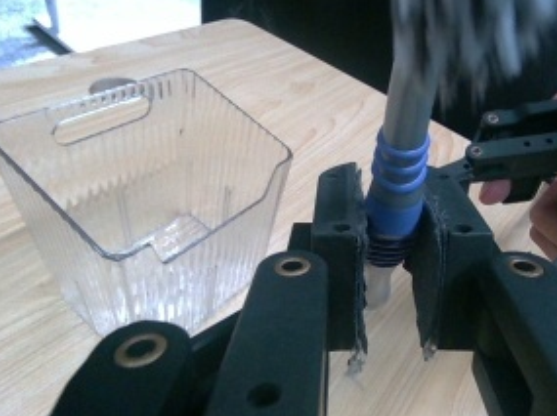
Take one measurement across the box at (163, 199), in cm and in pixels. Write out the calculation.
Actual span ~ 13.8 cm
Edges: (110, 90), (216, 308)
Apparent span = sqrt((216 - 110)**2 + (308 - 90)**2) = 242 px
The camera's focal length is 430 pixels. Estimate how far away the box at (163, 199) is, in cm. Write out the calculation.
Distance = focal length * actual span / apparent span = 430 * 13.8 / 242 = 24.5 cm
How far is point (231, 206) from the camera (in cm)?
28.4
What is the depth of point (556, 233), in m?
0.221
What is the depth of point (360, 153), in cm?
43.8
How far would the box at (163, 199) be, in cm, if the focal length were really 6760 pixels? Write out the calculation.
Distance = focal length * actual span / apparent span = 6760 * 13.8 / 242 = 385.5 cm
